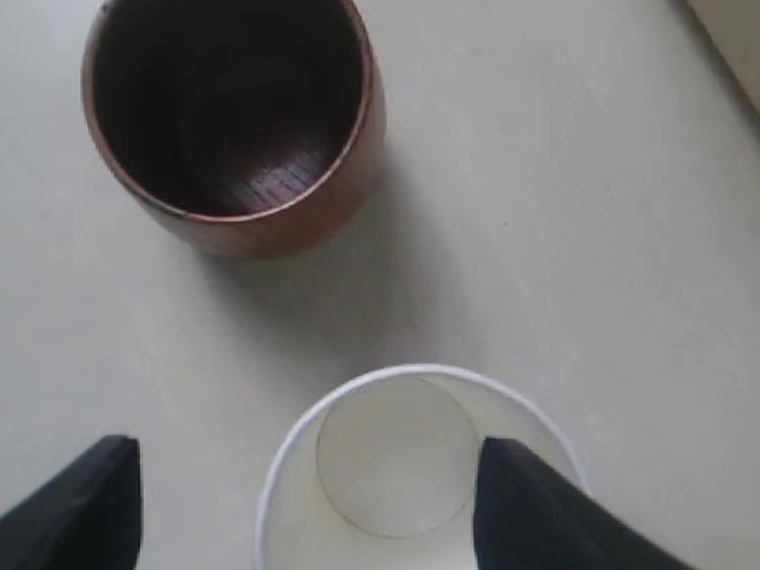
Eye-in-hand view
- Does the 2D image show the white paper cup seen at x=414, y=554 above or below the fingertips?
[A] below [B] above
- [A]
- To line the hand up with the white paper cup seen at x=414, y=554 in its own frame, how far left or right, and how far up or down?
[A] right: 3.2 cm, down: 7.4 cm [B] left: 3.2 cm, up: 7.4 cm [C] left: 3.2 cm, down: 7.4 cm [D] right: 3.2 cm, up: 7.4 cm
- [A]
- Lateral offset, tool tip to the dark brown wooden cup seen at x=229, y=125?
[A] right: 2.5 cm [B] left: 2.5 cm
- [B]
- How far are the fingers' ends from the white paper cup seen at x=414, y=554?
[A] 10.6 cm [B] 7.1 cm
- [A]
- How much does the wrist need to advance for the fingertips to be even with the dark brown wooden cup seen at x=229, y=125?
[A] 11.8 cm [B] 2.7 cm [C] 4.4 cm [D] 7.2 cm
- [A]
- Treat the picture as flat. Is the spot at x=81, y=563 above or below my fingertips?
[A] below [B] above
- [A]
